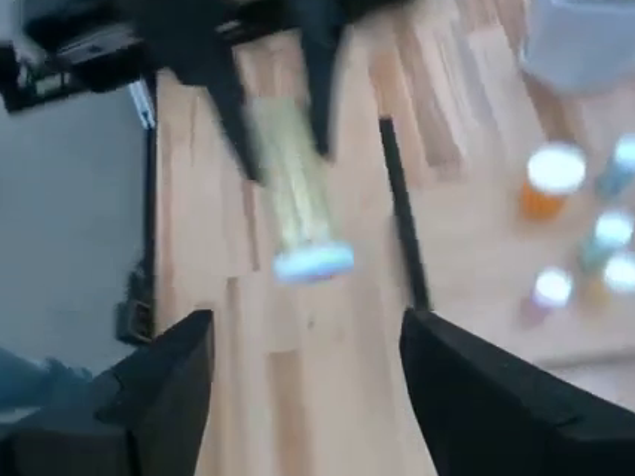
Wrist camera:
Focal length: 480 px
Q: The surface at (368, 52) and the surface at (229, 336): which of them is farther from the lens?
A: The surface at (368, 52).
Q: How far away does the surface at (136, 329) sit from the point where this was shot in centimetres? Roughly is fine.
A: 54cm.
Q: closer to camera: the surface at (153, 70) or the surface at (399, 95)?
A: The surface at (153, 70).
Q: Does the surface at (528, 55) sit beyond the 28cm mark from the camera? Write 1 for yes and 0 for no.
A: 1
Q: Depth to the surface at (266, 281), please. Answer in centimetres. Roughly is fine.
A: 58cm.
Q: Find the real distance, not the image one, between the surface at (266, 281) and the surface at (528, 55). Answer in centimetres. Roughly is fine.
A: 41cm.
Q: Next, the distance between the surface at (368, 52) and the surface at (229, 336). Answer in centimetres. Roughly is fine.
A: 43cm.
